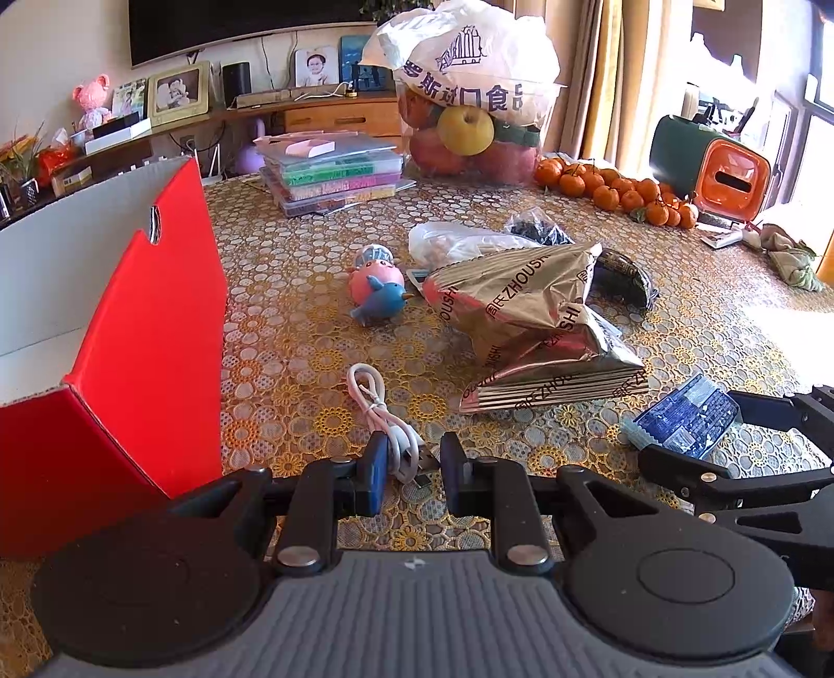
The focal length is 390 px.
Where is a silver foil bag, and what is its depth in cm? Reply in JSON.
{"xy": [546, 349], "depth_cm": 17.8}
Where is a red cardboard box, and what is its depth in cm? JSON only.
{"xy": [114, 281], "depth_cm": 9.5}
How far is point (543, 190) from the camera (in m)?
0.473
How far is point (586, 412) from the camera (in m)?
0.199
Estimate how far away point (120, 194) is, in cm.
19.6
